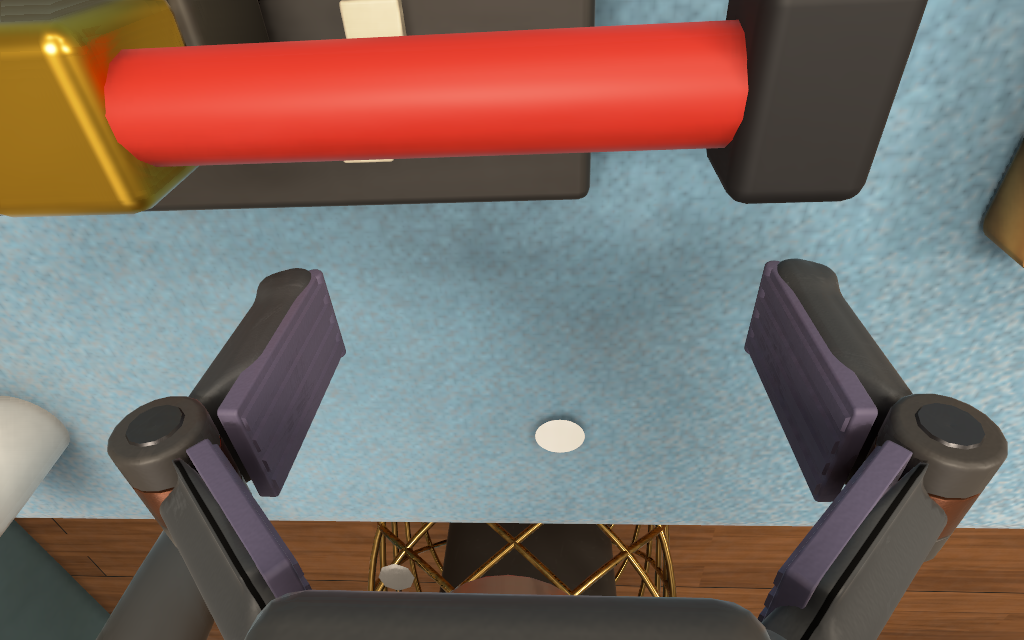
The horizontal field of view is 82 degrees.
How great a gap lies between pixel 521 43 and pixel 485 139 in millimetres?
17

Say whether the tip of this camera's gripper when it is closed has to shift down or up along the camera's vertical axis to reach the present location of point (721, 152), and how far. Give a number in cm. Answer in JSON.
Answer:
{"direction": "up", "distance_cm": 2.9}

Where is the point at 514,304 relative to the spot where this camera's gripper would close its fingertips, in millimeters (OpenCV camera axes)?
(-5, -4, 124)

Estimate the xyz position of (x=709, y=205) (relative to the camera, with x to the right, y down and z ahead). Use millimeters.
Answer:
(76, -44, 226)

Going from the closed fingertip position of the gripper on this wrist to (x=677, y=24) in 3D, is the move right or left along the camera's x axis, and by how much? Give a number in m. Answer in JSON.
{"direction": "right", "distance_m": 0.022}

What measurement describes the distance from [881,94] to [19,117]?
0.148 m

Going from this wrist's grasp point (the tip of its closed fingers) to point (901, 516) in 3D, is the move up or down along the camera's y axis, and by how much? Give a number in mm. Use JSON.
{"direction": "down", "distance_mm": 30}

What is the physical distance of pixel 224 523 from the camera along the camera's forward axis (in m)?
0.081

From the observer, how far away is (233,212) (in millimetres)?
238

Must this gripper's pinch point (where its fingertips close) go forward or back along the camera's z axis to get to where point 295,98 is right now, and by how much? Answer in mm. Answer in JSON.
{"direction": "back", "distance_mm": 33}

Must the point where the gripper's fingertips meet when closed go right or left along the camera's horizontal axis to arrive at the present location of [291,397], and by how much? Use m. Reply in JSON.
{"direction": "left", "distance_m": 0.051}

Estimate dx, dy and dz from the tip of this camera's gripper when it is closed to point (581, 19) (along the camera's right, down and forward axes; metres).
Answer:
(0.012, -0.078, 0.022)

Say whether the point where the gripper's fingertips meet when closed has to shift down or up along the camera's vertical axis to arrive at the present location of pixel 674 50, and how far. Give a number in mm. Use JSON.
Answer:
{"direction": "up", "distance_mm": 42}

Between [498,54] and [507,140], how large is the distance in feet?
0.047

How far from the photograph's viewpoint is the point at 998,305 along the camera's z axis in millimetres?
249

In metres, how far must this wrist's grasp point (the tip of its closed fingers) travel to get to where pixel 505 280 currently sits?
0.117

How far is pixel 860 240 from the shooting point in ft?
0.763

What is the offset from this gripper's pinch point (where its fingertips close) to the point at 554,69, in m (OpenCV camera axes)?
(0.001, -0.039, -0.037)

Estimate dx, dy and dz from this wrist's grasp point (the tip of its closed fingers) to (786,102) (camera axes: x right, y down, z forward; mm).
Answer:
(39, -33, -40)

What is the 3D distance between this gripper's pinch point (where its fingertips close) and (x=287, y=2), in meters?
0.109
